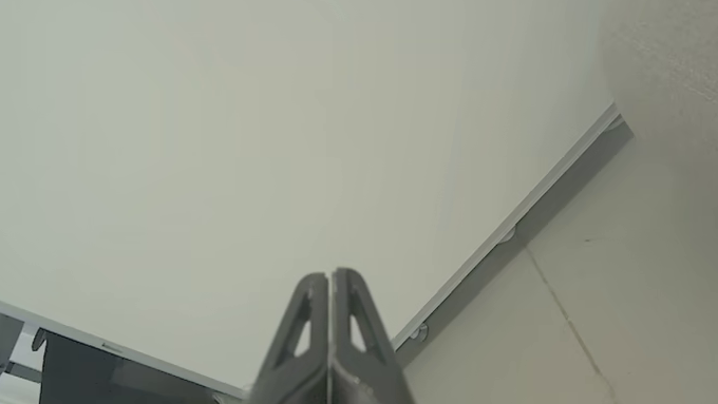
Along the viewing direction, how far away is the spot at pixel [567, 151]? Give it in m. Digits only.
0.770
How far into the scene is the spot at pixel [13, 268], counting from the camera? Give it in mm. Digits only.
748
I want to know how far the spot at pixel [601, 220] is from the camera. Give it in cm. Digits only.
76.3
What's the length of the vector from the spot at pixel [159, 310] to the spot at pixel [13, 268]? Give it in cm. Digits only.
22.6
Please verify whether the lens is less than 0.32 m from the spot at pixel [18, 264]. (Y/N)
N
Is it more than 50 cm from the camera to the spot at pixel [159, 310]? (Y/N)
Y
